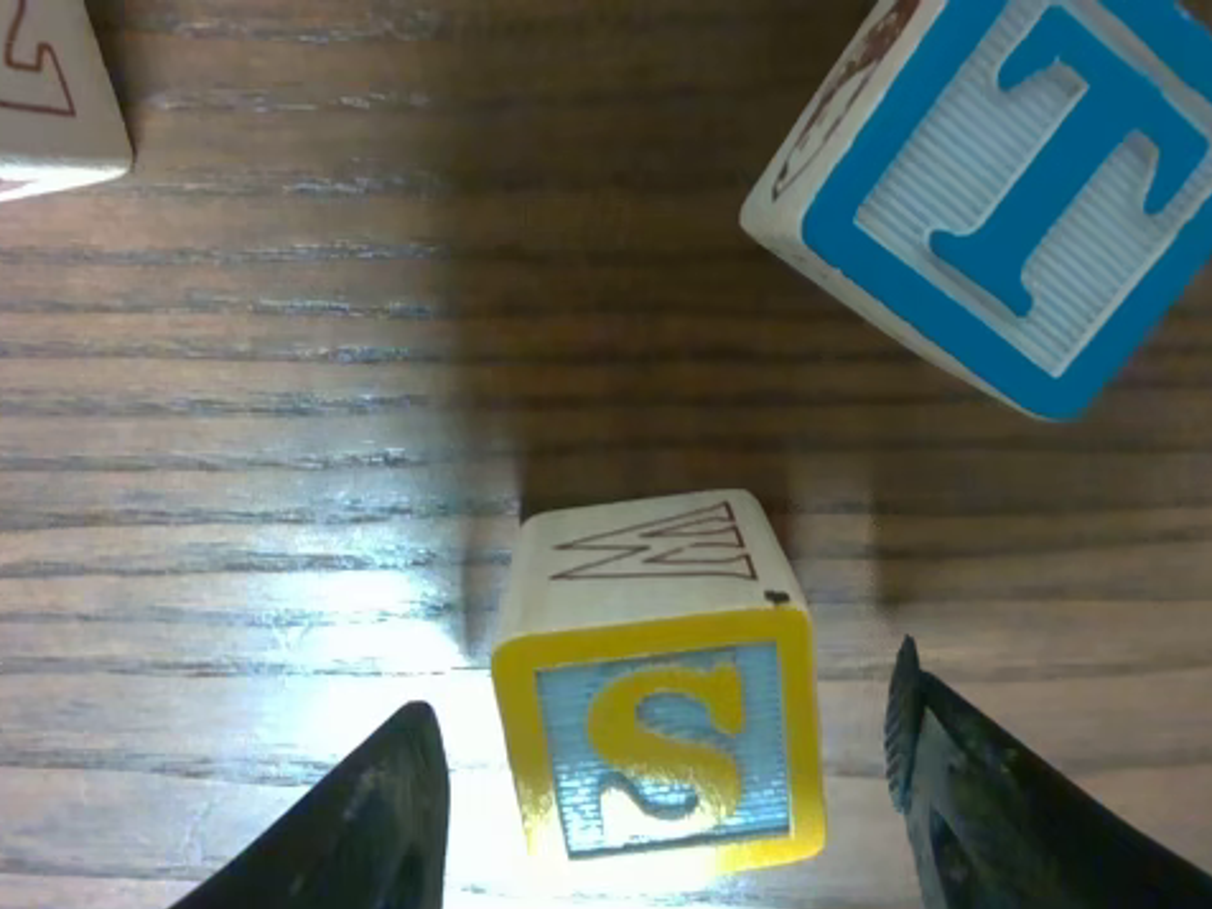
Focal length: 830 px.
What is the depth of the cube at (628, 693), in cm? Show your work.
Physical span ≈ 2.9 cm
Opposite edges: (500, 709), (813, 670)
Span in pixels = sqrt((813 - 500)^2 + (709 - 670)^2) = 315 px
Depth = focal length * physical span / span in pixels = 830 * 2.9 / 315 = 7.6 cm
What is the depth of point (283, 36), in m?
0.085
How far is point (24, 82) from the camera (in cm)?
7.3
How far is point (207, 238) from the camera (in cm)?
9.1
